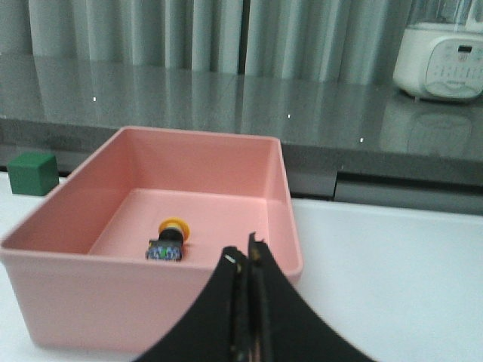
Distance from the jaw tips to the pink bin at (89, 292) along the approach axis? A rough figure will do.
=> 15 cm from the fingertips.
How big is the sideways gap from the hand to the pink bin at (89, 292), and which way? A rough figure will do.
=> For the pink bin at (89, 292): 12 cm left.
